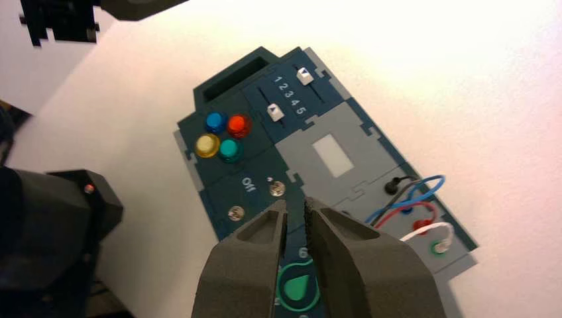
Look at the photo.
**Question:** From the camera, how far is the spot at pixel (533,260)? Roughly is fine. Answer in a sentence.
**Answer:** The camera is 30 cm from the spot at pixel (533,260).

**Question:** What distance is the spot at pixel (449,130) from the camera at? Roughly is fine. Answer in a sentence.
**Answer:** The depth is 38 cm.

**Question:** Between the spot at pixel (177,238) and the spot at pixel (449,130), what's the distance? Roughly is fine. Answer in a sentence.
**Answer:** It's about 41 cm.

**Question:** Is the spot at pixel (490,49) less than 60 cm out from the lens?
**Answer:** Yes.

